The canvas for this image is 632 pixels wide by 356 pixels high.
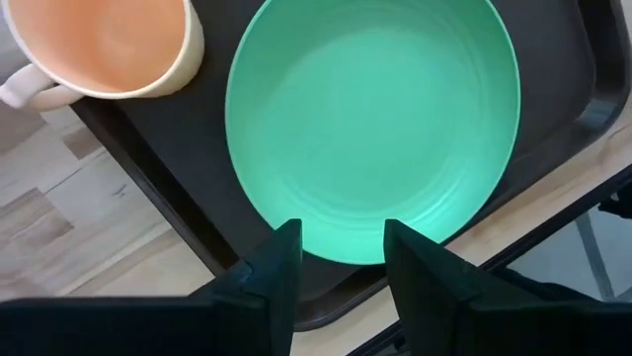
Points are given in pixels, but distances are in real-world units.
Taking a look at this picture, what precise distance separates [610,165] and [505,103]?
209mm

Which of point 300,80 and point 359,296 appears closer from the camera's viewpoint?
point 300,80

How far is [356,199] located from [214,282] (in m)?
0.25

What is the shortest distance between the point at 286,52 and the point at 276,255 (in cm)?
21.7

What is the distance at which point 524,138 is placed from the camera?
1.120 ft

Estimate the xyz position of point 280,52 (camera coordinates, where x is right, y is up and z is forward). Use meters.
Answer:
(-0.030, 0.102, 0.253)

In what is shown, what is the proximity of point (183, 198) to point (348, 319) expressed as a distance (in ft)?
0.70

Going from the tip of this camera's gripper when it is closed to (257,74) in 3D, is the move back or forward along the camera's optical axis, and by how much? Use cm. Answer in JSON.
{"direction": "forward", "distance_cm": 13.6}

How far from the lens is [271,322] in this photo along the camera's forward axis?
0.07 meters

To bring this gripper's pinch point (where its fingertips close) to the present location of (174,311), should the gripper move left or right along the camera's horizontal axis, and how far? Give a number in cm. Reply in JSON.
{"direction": "left", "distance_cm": 2.6}

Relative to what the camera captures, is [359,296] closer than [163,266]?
No

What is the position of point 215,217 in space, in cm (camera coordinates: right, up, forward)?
(-9.3, -3.3, 29.1)

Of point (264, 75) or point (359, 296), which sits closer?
point (264, 75)

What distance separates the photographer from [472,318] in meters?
0.06

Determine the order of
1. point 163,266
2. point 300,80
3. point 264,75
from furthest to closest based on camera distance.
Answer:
point 163,266, point 300,80, point 264,75

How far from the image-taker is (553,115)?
1.122 feet

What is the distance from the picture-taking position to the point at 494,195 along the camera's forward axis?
33.2 centimetres

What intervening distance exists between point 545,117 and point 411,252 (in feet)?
1.15

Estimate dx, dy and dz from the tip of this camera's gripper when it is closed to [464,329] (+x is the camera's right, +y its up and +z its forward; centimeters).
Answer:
(1.7, -0.8, -5.2)

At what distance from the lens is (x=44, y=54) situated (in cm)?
16.6

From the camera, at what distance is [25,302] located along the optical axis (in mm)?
36

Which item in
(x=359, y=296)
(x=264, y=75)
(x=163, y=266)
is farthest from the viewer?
(x=359, y=296)

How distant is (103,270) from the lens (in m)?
0.28

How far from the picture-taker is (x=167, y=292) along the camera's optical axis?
0.30 m

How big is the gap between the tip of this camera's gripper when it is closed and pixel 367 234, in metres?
0.20

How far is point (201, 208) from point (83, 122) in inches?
4.34

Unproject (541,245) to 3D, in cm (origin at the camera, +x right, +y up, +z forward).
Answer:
(31.2, -9.0, 44.2)
